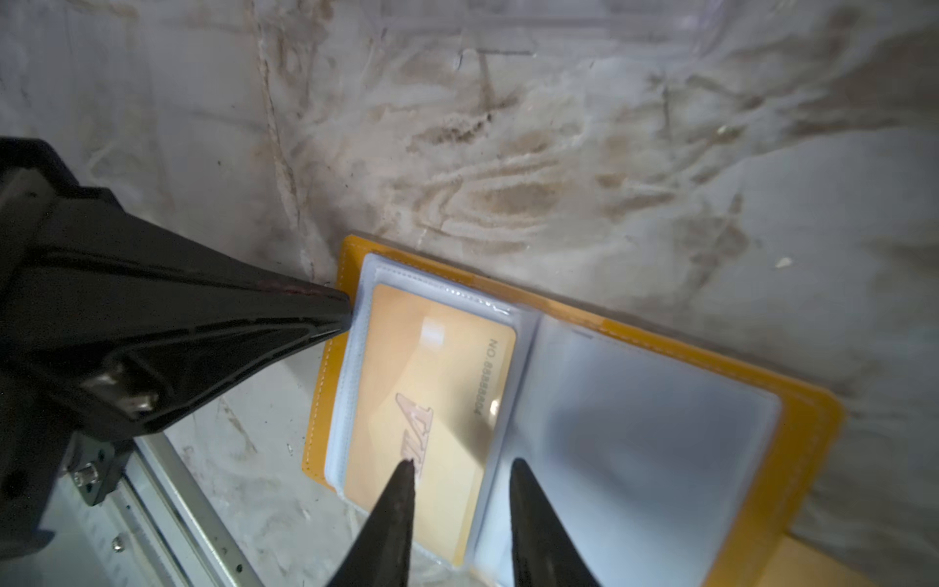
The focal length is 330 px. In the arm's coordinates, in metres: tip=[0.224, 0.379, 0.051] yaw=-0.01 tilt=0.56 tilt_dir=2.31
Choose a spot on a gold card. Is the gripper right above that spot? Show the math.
Gold card: at (432, 387)
Spot straight below the gripper: (480, 446)
Gap right in the image ≈ -0.018 m
Gap up in the image ≈ 0.017 m
Image right, in the arm's axes = (cos(yaw), sin(yaw)) = (cos(-0.01), sin(-0.01)) = (1.000, -0.010)
Image up, in the arm's axes = (-sin(yaw), cos(yaw)) = (0.010, 1.000)
Move = gap right × image right + gap up × image up = -0.018 × (1.000, -0.010) + 0.017 × (0.010, 1.000) = (-0.018, 0.017) m
New position = tip + move = (0.224, 0.379) + (-0.018, 0.017) = (0.206, 0.396) m
Length of the move = √((-0.018)² + 0.017²) = 0.025 m
Lined up (within 0.02 m)? 0.025 ≥ 0.02, so no
